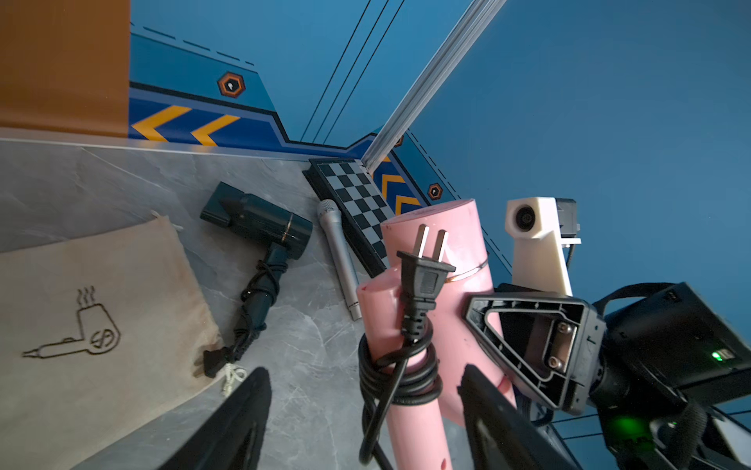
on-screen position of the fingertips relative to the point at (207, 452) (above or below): Above
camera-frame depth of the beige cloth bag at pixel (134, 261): 12.4 inches
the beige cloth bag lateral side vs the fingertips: Left
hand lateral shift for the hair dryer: 5.9 inches left
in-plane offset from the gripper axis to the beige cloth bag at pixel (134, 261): 11.0 inches left; 3.3 inches down
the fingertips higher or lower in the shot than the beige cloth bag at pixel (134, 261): Lower
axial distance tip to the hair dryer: 12.0 inches
